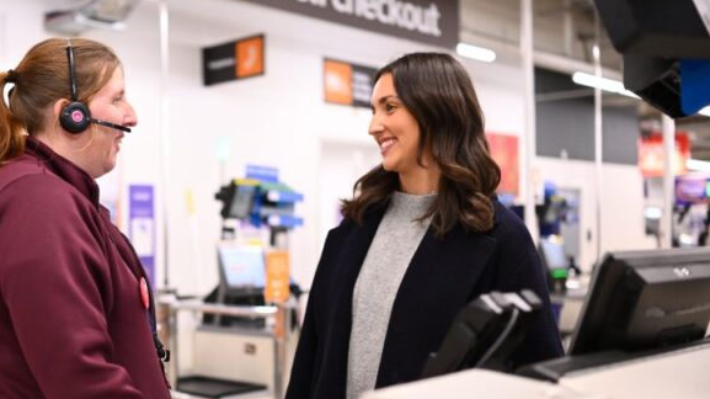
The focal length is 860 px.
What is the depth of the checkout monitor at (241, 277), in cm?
526.2
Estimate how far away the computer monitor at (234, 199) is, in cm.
577.3
